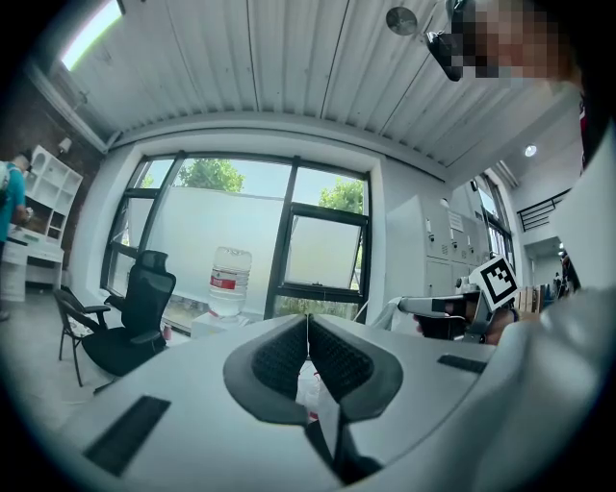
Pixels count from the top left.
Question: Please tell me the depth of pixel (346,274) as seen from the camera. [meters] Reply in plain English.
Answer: The depth at pixel (346,274) is 1.70 meters.

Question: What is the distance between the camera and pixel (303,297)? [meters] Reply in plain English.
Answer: The distance between the camera and pixel (303,297) comes out to 1.39 meters.

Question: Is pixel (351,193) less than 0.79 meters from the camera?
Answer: no

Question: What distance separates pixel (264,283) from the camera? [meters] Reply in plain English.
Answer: The depth of pixel (264,283) is 1.48 meters.

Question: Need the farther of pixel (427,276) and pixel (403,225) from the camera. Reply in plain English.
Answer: Comparing pixel (427,276) with pixel (403,225), the object at greater depth is pixel (403,225).

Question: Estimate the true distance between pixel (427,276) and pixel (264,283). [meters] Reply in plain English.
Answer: Between pixel (427,276) and pixel (264,283), the distance is 1.45 meters.

